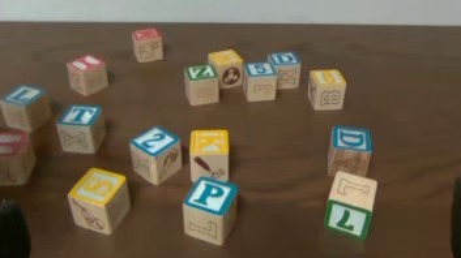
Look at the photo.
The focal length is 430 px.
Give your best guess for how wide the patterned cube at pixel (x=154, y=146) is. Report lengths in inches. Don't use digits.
Two inches
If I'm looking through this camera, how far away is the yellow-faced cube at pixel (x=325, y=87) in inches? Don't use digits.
Seventeen inches
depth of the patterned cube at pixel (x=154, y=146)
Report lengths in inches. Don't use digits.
Thirteen inches
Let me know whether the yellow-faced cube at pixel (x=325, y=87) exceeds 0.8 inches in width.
Yes
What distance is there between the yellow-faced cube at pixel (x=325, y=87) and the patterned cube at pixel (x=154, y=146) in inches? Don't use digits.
Seven inches
